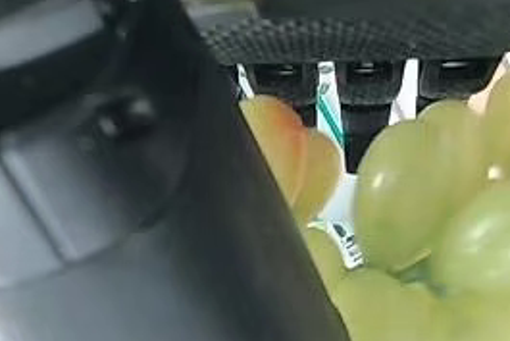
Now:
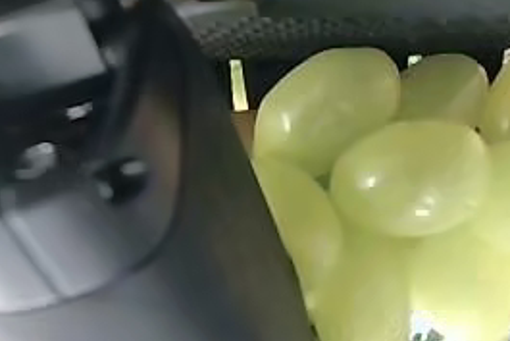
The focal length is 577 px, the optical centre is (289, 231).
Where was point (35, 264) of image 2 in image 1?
moved
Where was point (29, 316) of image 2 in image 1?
on the gripper
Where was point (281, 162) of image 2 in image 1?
out of view
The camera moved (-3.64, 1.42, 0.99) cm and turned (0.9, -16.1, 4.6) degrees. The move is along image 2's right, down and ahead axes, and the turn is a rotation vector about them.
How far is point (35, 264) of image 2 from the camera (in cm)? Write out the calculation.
Same point in image 1: it moved, so can't triangulate
Depth ≈ 5.7 cm
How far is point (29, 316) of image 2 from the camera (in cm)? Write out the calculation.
Same point in image 1: it moves with the camera, so can't triangulate
Depth ≈ 6.1 cm
